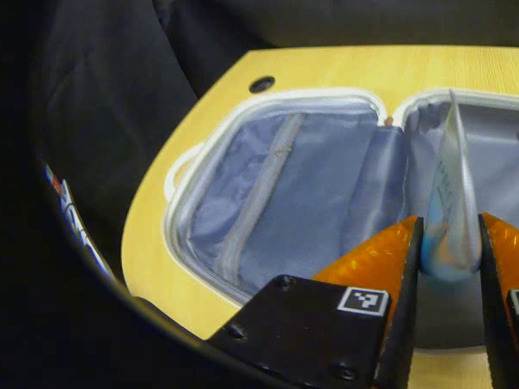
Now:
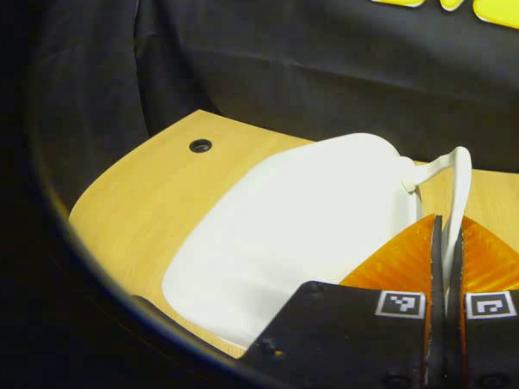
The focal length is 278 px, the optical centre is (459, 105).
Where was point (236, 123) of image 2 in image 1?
[296, 50]
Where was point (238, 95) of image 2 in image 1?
[292, 21]
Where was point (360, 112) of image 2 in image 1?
[439, 2]
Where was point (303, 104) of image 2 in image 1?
[373, 9]
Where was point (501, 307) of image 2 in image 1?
on the gripper
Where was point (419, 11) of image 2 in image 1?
out of view
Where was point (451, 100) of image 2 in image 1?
out of view
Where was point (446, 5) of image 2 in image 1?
out of view
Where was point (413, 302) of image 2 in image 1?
on the gripper
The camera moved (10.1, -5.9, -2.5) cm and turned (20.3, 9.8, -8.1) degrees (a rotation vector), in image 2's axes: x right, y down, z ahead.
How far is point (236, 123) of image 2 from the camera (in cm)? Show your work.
Match in image 1: (296, 50)
Lens distortion: too large to triangulate
Depth by eye ≈ 51.9 cm
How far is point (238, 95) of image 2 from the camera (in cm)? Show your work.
Match in image 1: (292, 21)
Lens distortion: too large to triangulate
Depth by eye ≈ 50.1 cm
